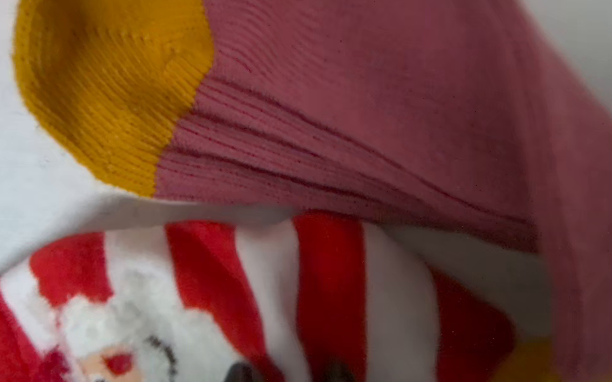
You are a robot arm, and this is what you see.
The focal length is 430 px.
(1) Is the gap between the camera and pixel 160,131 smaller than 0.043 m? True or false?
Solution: false
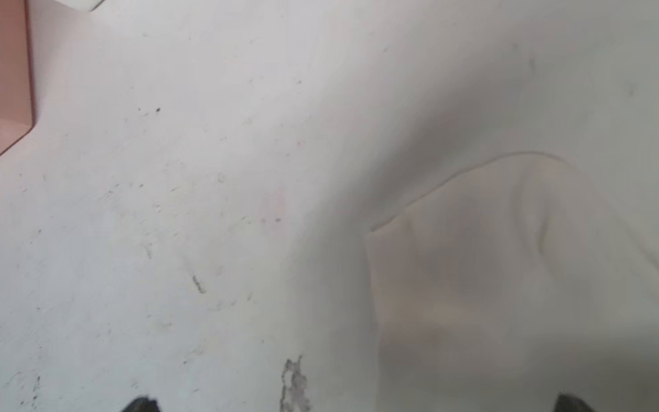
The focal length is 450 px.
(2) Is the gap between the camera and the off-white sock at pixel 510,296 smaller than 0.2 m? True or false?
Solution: true
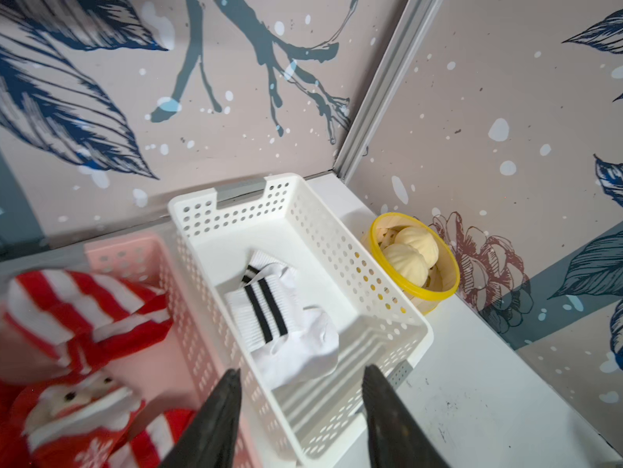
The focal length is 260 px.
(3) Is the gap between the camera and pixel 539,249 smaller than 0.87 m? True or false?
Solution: true
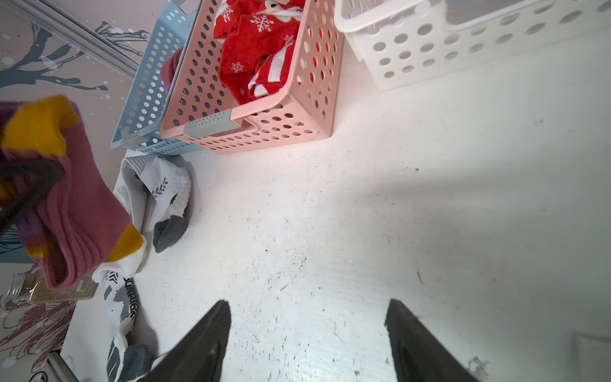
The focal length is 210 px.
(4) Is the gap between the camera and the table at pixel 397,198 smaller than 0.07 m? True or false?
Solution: false
